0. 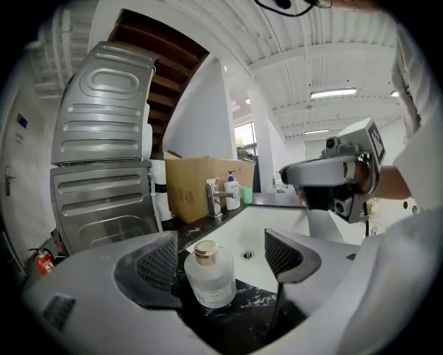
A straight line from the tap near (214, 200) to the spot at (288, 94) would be 3.37 m long.
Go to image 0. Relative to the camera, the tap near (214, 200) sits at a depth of 0.45 m.
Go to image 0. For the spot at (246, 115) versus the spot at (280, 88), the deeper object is the spot at (246, 115).
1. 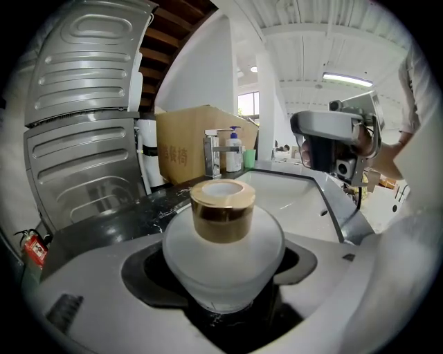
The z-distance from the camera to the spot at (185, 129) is 0.45 m.
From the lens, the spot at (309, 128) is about 0.09 m away.
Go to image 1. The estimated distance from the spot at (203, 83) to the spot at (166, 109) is 0.91 m.
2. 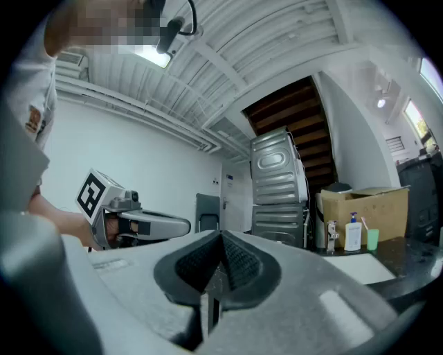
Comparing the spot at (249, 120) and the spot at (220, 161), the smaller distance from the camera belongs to the spot at (249, 120).
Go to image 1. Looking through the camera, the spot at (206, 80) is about 0.93 m away.
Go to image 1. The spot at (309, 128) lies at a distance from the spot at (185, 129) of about 0.48 m.
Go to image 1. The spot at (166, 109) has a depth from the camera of 1.49 m.
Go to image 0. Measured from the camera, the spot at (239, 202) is 0.56 m away.
